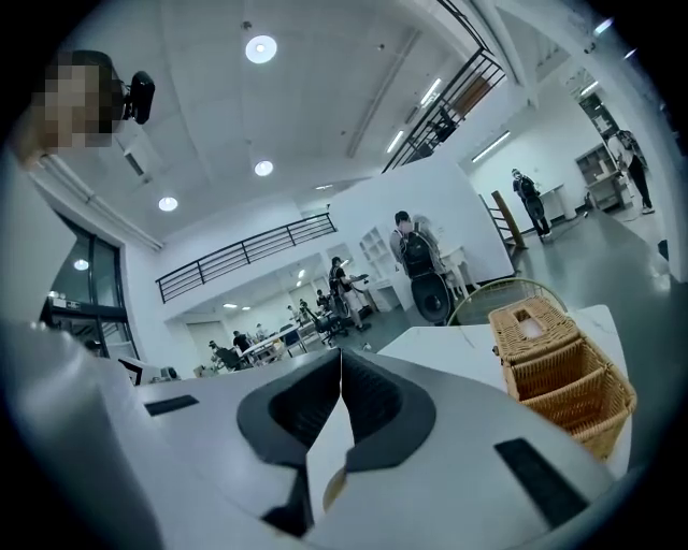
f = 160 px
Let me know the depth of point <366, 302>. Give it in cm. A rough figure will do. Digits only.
426
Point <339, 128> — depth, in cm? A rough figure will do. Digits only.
471
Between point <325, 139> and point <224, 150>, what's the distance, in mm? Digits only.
3471
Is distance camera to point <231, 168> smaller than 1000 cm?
Yes
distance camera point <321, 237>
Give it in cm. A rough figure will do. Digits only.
517
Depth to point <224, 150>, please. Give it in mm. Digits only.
3449
